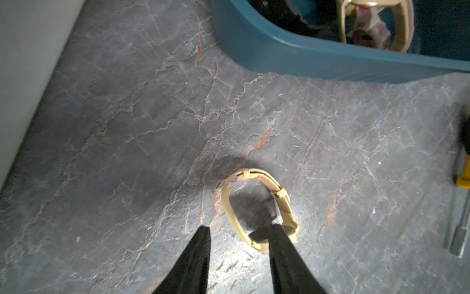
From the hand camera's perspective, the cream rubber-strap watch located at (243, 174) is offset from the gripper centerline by 0.5 inches up.
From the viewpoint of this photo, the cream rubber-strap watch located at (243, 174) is 4.9 inches away.
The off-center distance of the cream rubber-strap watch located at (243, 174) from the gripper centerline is 0.2 inches right.
